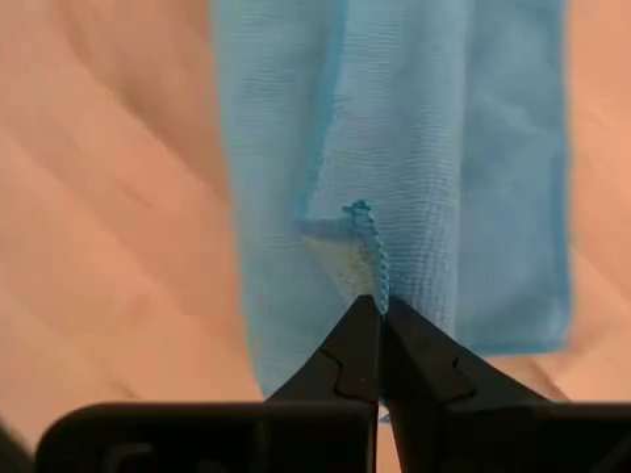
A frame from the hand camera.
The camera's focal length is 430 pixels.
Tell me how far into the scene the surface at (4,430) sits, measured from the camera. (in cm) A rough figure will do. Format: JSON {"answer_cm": 21}
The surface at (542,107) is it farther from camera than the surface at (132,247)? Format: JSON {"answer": false}
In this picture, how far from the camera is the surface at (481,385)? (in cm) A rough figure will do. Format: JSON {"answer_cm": 6}
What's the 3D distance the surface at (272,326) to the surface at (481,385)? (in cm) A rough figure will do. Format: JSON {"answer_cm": 13}
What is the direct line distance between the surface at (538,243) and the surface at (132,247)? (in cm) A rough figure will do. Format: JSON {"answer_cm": 18}
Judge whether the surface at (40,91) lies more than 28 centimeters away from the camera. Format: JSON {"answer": false}
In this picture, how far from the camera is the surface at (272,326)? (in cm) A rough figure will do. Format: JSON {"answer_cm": 18}
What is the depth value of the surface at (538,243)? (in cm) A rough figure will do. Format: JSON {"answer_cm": 17}
